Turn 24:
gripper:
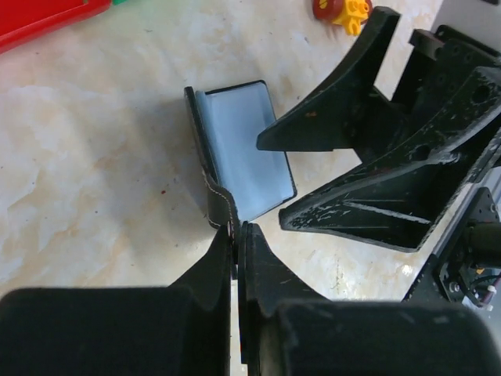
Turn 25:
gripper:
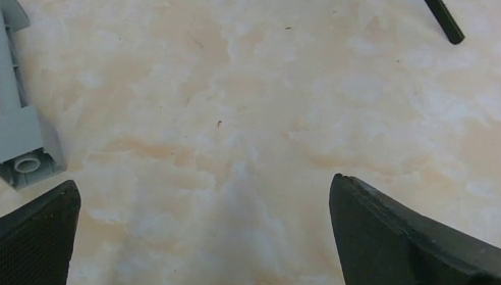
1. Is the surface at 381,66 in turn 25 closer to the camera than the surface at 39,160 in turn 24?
no
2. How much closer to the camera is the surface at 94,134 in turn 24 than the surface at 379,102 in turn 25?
0.054 m
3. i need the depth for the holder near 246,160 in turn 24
0.251 m
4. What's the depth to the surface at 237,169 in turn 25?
0.245 m
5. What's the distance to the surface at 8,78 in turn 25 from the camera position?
0.250 m
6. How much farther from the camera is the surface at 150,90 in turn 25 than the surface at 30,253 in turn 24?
0.088 m
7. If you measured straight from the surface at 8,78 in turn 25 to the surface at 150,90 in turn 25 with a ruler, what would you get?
0.085 m
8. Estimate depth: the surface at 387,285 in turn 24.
0.378 m
